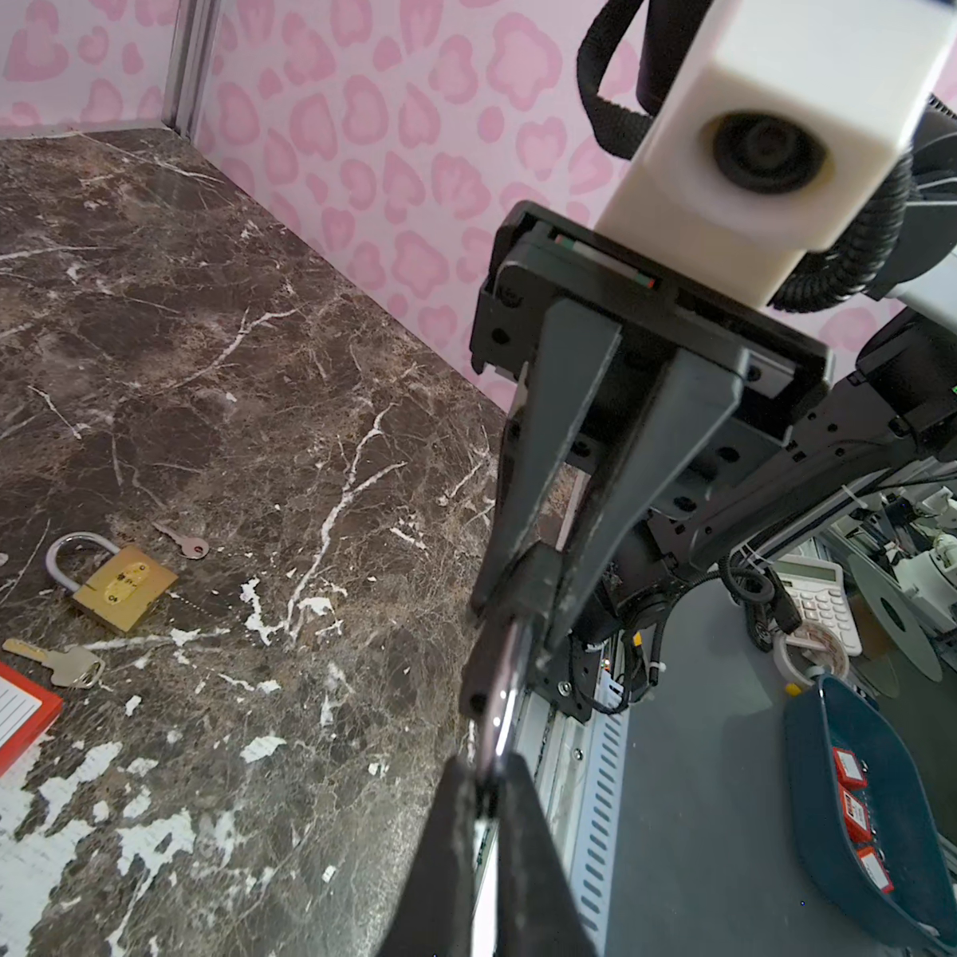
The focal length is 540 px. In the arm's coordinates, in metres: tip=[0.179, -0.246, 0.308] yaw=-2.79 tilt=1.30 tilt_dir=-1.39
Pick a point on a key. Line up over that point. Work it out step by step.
Key: at (64, 663)
Spot straight below the gripper: below the image
Gap right in the image: about -0.108 m
Gap up in the image: about 0.128 m
Image right, in the arm's axes = (cos(yaw), sin(yaw)) = (cos(-2.79), sin(-2.79)) = (-0.939, -0.344)
Image up, in the arm's axes = (-sin(yaw), cos(yaw)) = (0.344, -0.939)
Move = gap right * image right + gap up * image up = -0.108 * (-0.939, -0.344) + 0.128 * (0.344, -0.939) = (0.145, -0.083) m
New position = tip + move = (0.179, -0.246) + (0.145, -0.083) = (0.324, -0.329) m
Distance to move = sqrt(0.145^2 + (-0.083)^2) = 0.167 m
Lined up before moving (within 0.02 m)? 0.167 >= 0.02, so no
